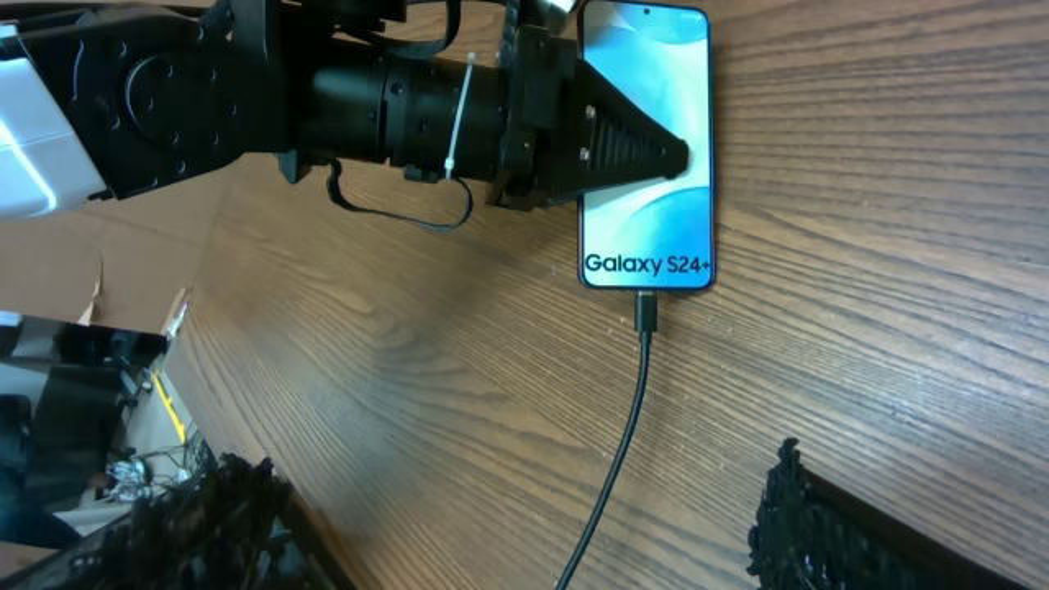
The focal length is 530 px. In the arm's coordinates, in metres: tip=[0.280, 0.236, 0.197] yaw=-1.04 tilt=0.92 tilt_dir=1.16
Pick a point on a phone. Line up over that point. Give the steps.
Phone: at (646, 220)
Going straight down, the gripper lands at: (785, 460)
Error right in the picture ~ -0.049 m
Error up in the picture ~ 0.124 m
Picture right, in the arm's axes = (cos(yaw), sin(yaw)) = (cos(-1.04), sin(-1.04)) = (0.506, -0.862)
Picture up, in the arm's axes = (-sin(yaw), cos(yaw)) = (0.862, 0.506)
Move = error right * picture right + error up * picture up = -0.049 * (0.506, -0.862) + 0.124 * (0.862, 0.506) = (0.082, 0.105) m
New position = tip + move = (0.280, 0.236) + (0.082, 0.105) = (0.362, 0.341) m
Distance to move = sqrt(0.082**2 + 0.105**2) = 0.133 m
Already lined up (within 0.02 m)? 0.133 >= 0.02, so no
